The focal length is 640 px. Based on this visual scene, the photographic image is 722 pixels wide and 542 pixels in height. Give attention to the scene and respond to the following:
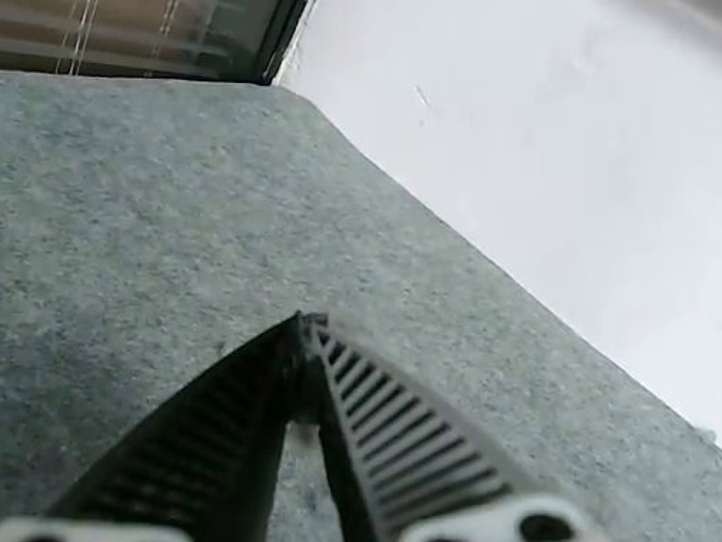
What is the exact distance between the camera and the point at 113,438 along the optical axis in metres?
0.245

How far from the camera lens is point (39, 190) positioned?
0.336 metres

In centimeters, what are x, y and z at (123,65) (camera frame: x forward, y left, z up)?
(52.3, 19.6, 17.0)

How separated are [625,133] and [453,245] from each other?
0.147m

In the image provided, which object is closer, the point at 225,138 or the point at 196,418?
the point at 196,418

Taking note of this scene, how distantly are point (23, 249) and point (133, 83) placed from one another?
22.7 centimetres

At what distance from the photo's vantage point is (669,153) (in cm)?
43.8

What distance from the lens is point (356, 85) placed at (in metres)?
0.592

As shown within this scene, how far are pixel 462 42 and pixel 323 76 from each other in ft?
0.506

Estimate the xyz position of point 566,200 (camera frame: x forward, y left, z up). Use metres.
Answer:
(0.483, -0.153, 0.052)

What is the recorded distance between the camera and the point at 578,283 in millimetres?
485

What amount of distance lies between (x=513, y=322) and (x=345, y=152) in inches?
8.46

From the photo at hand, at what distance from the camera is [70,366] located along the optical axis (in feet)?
0.858

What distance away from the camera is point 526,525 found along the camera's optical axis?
7.7 cm

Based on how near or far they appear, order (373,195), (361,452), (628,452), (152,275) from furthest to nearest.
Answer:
(373,195) > (628,452) > (152,275) > (361,452)

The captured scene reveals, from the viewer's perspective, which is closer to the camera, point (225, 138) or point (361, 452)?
point (361, 452)

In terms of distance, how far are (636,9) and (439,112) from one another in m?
0.164

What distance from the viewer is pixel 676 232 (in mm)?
442

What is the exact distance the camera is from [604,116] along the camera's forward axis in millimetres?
460

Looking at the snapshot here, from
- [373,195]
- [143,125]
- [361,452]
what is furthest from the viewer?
[373,195]

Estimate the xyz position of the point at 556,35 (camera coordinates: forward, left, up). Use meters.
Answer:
(0.472, -0.144, 0.173)

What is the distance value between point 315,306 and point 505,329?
14.7 cm
